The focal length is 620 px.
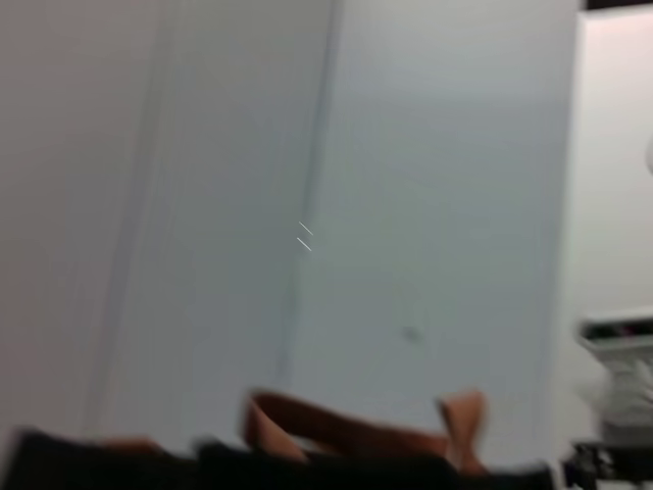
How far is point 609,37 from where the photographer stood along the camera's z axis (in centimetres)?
306.4

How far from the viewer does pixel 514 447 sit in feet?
2.960

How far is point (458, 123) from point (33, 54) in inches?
26.92

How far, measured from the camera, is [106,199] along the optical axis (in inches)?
24.95

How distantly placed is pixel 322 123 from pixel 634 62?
240.9cm

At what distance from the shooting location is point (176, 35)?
724 mm

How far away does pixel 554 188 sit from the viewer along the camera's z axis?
963mm

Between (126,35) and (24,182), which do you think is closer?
(24,182)

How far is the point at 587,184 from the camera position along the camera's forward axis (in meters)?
1.611

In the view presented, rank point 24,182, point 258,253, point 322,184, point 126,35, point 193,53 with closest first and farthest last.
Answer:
point 24,182 → point 126,35 → point 193,53 → point 258,253 → point 322,184

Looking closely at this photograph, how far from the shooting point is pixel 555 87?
0.996m

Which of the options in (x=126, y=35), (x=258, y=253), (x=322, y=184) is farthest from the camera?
(x=322, y=184)

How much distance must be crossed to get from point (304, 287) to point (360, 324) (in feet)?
0.384

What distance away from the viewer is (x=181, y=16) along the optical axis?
733 millimetres

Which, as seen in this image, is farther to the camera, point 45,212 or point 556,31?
point 556,31

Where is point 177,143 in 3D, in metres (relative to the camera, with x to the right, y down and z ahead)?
(-0.169, -0.124, 0.737)

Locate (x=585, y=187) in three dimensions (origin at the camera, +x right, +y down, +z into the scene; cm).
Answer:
(68.3, -15.6, 161.5)

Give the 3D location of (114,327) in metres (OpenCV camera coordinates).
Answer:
(-0.217, 0.084, 0.662)

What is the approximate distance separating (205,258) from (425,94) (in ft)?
1.645

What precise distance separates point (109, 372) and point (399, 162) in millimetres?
595

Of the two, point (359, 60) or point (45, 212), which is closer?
point (45, 212)

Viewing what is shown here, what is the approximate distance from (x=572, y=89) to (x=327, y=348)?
0.569 metres

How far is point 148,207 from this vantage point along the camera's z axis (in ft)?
2.277
